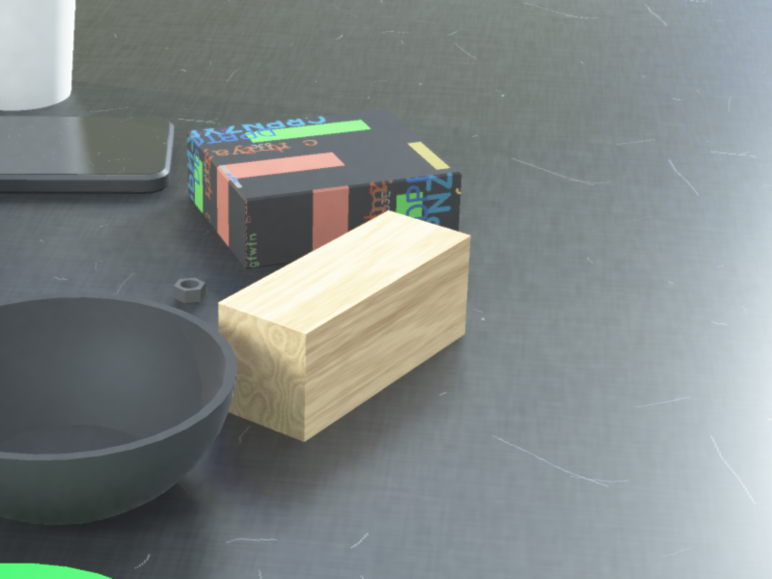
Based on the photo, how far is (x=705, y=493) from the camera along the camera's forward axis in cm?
51.0

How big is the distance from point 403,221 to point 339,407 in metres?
0.079

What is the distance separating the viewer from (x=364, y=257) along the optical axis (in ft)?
1.845

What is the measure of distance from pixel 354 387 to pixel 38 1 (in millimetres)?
297

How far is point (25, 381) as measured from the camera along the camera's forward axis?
527 mm

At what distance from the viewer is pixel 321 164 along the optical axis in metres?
0.656

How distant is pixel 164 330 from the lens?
1.724ft

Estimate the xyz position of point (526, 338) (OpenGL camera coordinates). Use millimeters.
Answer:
(47, -16, -595)

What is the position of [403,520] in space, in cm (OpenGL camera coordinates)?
(0.5, -6.5, -49.2)

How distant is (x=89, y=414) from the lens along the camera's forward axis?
0.527 m

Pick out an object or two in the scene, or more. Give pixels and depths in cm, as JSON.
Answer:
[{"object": "bowl", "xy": [103, 400], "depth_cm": 52.9}, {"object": "block", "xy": [344, 322], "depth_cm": 52.9}]

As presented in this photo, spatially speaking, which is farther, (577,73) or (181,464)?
(577,73)

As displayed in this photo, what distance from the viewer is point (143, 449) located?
454mm

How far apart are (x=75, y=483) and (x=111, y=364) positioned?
0.278ft

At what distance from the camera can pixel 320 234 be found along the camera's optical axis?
0.642m

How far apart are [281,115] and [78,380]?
0.276 meters

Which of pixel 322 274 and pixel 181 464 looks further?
pixel 322 274

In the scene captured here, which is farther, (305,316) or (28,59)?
(28,59)
